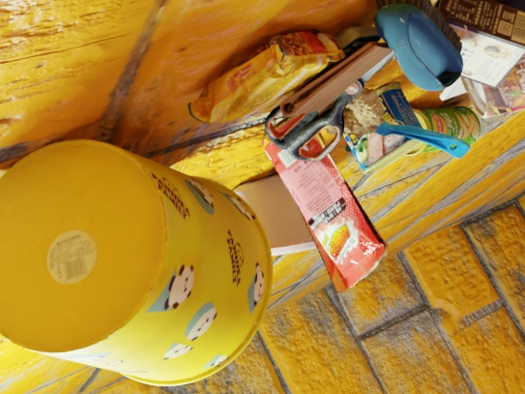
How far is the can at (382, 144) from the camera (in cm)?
118.0
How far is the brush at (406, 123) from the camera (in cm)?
108.8
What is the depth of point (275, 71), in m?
0.822
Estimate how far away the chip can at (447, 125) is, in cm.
139.8
